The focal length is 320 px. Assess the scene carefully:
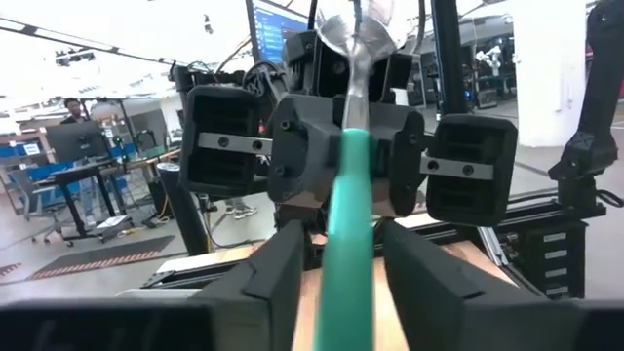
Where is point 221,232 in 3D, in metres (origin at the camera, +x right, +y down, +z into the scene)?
(-0.985, 0.573, 3.344)

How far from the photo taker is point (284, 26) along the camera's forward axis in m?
0.93

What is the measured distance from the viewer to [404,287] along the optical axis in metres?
0.09

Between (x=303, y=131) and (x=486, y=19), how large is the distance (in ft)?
18.92

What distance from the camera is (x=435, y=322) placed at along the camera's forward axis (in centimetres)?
6.9

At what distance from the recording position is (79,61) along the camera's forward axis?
4.57m

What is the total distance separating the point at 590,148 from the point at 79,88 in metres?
5.85

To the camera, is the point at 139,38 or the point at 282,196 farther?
the point at 139,38

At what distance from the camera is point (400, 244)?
88 millimetres

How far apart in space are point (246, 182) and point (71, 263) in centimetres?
413.3

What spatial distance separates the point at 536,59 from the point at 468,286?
174.21 inches

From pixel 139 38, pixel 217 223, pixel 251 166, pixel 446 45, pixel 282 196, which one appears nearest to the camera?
pixel 282 196

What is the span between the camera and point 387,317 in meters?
0.49

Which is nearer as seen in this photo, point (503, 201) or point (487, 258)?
point (503, 201)

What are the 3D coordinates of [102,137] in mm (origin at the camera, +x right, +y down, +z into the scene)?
(-2646, -505, 3906)

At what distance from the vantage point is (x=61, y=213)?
14.089 feet

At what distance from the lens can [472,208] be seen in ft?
0.60

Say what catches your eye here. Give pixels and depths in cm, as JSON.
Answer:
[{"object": "teal handle", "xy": [346, 224], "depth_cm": 9.5}]
